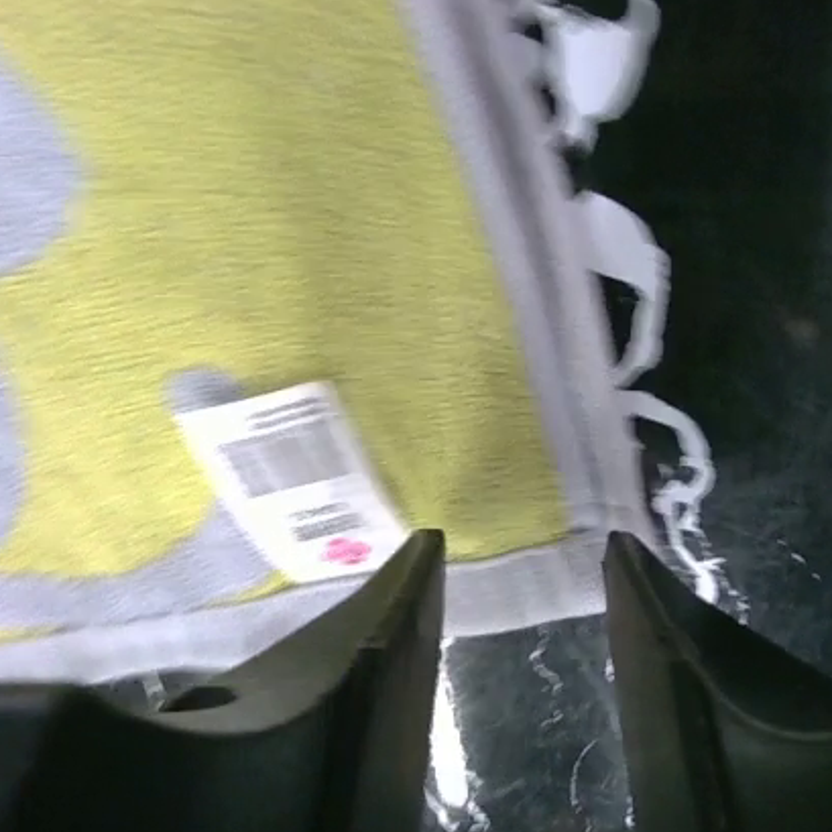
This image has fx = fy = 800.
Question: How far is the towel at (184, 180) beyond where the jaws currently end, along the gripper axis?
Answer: approx. 4.0 cm

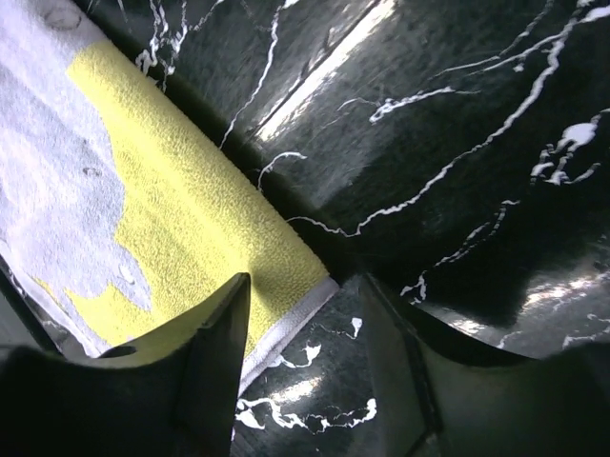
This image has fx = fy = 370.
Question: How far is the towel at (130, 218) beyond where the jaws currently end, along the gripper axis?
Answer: approx. 5.6 cm

